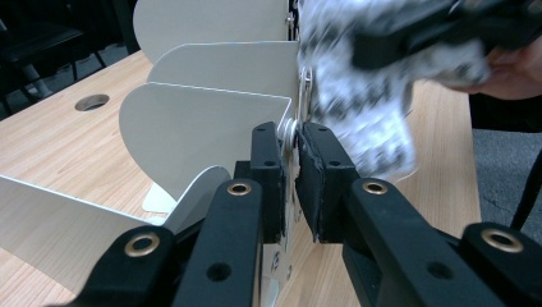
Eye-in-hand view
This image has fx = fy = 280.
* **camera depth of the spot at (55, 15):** 172.0 centimetres
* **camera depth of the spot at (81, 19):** 211.9 centimetres
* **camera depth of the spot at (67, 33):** 146.0 centimetres
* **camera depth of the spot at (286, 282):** 21.0 centimetres
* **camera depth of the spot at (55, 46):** 139.5 centimetres
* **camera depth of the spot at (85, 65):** 203.0 centimetres
